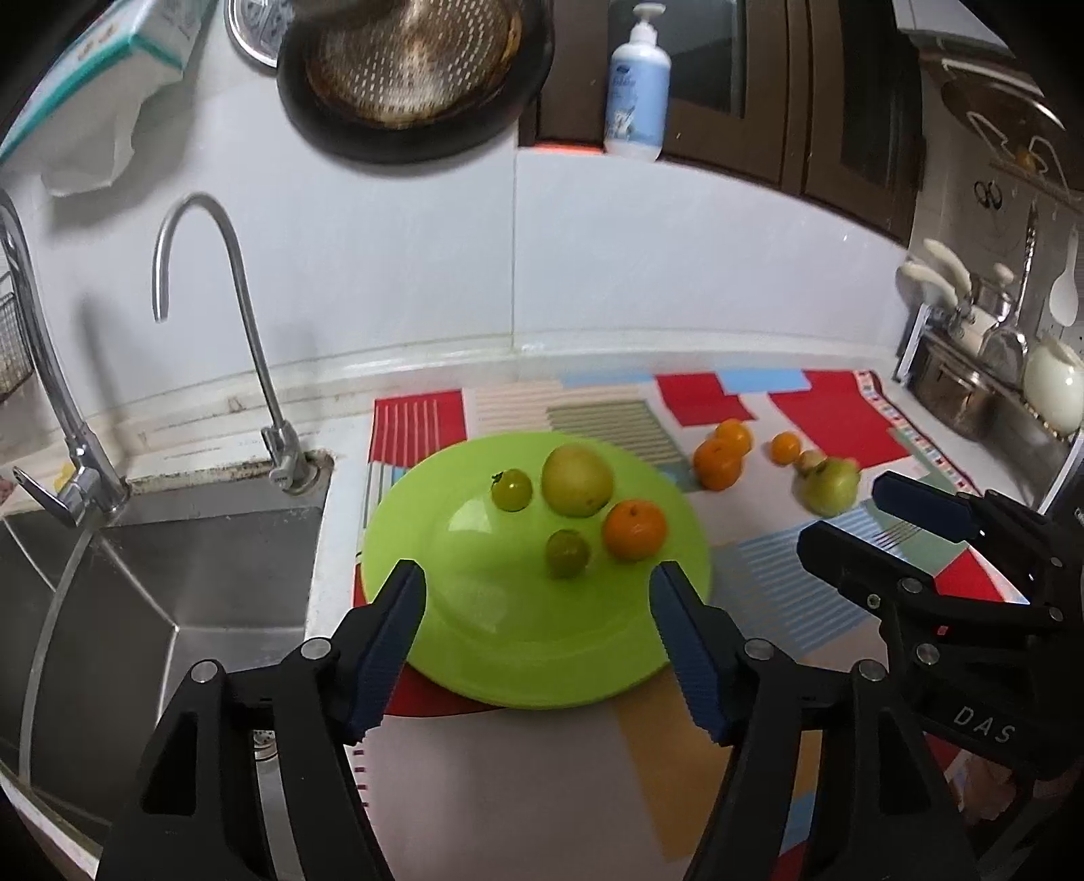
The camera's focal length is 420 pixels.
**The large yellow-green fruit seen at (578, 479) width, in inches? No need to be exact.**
Approximately 2 in.

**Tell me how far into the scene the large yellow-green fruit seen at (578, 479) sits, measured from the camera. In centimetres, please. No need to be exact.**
Approximately 27 cm.

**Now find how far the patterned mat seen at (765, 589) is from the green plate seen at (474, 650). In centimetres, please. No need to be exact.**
Approximately 20 cm.

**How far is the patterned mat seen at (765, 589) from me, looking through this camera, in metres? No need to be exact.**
Approximately 0.25 m.

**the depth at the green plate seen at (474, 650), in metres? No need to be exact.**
Approximately 0.20 m.

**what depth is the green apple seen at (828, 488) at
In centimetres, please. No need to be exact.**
Approximately 28 cm.

